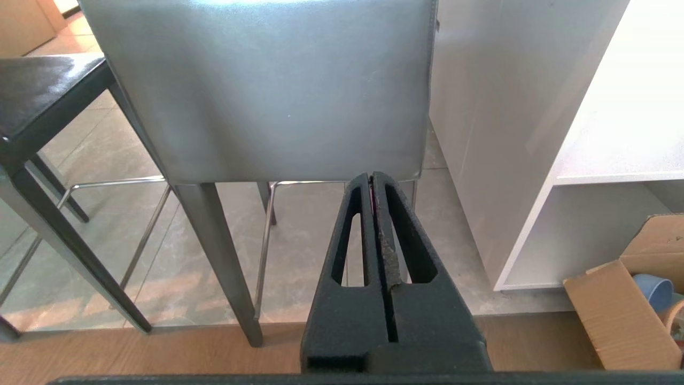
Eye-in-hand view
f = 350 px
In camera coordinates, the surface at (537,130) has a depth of 0.575 m.
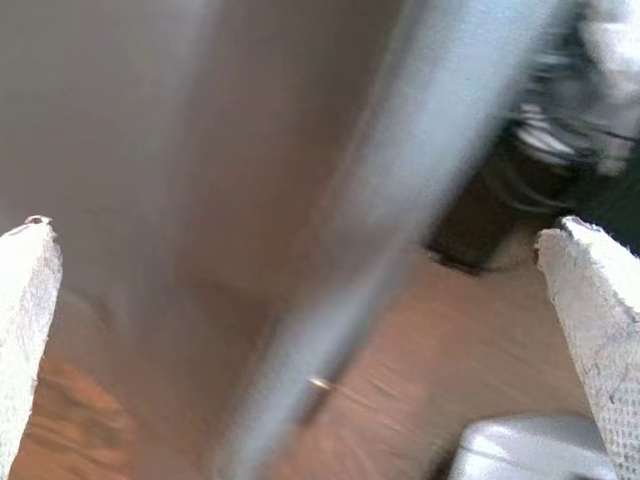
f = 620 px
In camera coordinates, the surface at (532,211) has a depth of 0.922 m.
